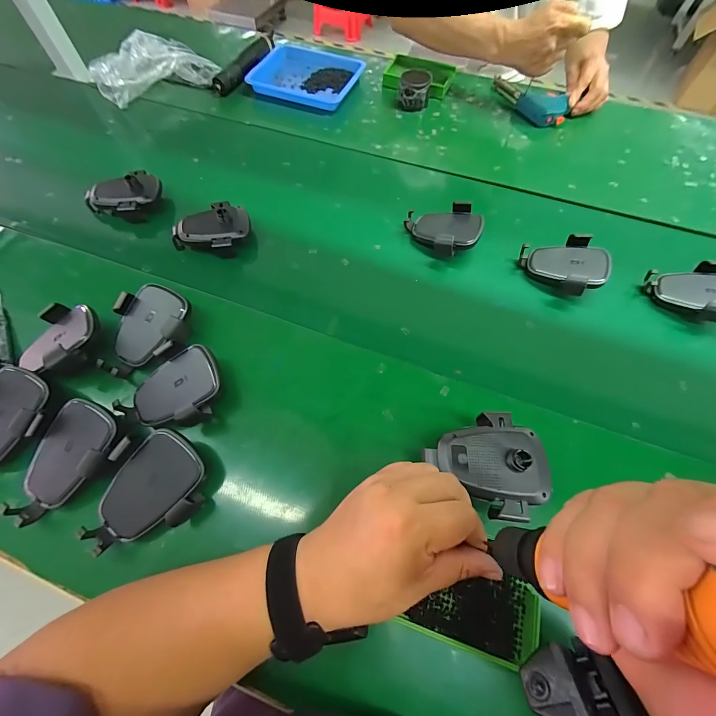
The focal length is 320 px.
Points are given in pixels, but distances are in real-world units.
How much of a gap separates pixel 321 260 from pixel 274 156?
0.879 ft

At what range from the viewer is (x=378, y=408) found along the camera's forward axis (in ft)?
1.259

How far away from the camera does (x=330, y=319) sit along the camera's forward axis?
466mm

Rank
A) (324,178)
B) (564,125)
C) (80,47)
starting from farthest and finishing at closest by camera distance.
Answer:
(80,47), (564,125), (324,178)

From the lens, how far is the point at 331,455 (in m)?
0.370

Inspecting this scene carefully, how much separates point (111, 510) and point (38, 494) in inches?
3.33

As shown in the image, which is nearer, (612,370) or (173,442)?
(173,442)

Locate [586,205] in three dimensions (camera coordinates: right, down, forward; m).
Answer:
(0.391, -0.261, 0.551)

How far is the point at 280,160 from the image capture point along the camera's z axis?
59.7 cm

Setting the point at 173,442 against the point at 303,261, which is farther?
the point at 303,261

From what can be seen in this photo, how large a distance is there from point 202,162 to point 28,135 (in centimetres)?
50.8

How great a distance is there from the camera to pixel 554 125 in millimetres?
634

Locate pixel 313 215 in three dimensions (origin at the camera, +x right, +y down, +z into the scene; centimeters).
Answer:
(-7.5, -24.0, 54.1)

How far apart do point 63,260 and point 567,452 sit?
2.391 ft

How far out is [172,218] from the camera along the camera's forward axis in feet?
1.830

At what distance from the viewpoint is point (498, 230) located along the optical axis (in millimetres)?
529

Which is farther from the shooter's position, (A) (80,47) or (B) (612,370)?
(A) (80,47)

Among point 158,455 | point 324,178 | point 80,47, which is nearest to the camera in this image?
point 158,455

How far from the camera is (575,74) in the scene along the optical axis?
2.116ft

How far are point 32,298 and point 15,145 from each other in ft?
1.879

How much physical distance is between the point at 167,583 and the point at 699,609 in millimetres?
298

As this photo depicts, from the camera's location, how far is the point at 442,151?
23.85 inches

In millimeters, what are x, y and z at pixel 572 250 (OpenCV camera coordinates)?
(312, -156, 468)
